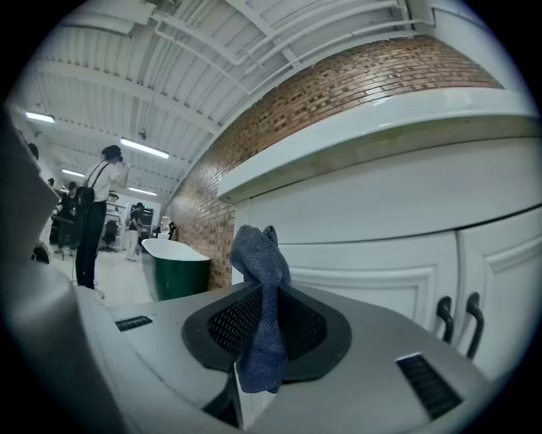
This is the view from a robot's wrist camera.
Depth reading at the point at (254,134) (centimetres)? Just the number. 123
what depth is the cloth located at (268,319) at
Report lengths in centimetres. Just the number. 9
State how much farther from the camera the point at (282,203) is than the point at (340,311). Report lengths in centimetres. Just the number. 15
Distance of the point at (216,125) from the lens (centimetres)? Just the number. 203
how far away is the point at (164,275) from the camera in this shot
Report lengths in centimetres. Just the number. 86
